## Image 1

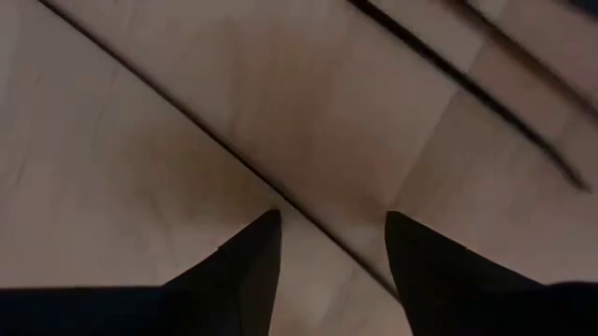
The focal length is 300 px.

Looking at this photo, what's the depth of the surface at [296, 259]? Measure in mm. 116 mm.
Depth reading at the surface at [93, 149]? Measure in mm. It's about 97 mm away.
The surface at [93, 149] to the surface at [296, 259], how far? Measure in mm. Around 79 mm.
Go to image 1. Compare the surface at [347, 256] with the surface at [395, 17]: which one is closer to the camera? That would be the surface at [395, 17].
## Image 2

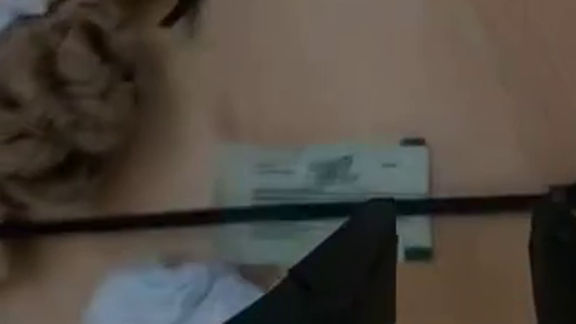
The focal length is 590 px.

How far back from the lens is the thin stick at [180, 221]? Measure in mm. I'd estimate 183 mm.
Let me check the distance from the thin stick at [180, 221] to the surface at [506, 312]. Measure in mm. Looks like 97 mm.
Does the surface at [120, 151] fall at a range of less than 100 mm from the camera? No
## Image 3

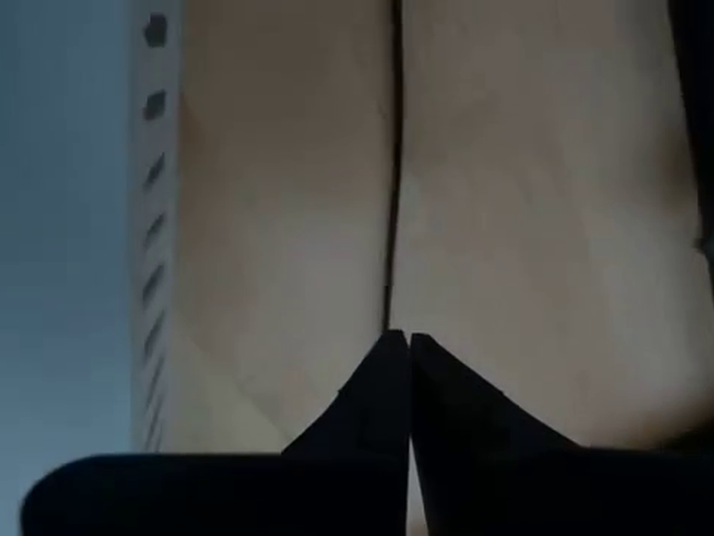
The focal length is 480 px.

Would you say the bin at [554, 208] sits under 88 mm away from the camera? No
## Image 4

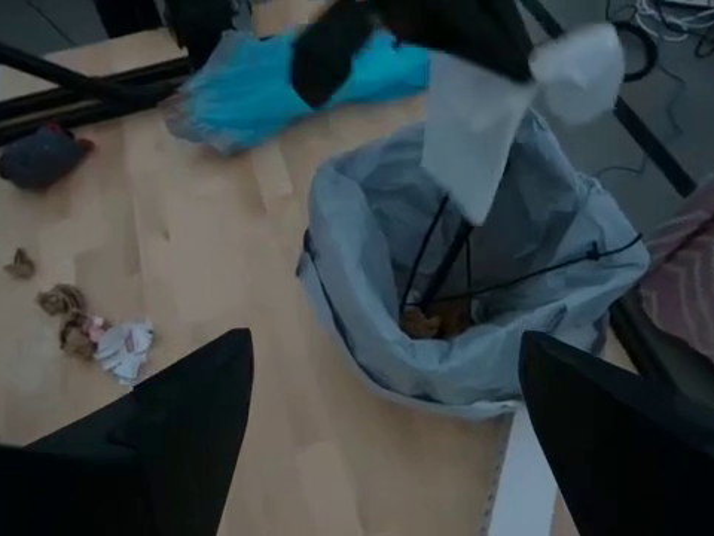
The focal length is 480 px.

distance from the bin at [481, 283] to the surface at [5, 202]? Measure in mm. Best guess: 651 mm.
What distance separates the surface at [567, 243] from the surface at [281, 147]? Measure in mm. Roughly 443 mm in a straight line.
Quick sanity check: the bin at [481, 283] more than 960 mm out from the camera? No
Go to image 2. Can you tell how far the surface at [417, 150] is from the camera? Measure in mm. Estimated at 165 mm.
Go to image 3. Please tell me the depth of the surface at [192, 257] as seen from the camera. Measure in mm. That's 147 mm.
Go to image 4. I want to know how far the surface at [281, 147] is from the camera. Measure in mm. About 694 mm from the camera.
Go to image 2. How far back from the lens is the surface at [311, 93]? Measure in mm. It's 176 mm away.
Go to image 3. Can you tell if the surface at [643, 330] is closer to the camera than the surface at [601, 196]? No
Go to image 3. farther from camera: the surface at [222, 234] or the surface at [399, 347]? The surface at [222, 234] sits farther back.
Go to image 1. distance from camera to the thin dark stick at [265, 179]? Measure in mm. The thin dark stick at [265, 179] sits about 106 mm away.
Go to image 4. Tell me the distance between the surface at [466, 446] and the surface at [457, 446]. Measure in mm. They're about 9 mm apart.
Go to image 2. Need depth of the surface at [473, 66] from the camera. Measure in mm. Estimated at 163 mm.
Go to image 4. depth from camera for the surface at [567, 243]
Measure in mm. Close to 380 mm.
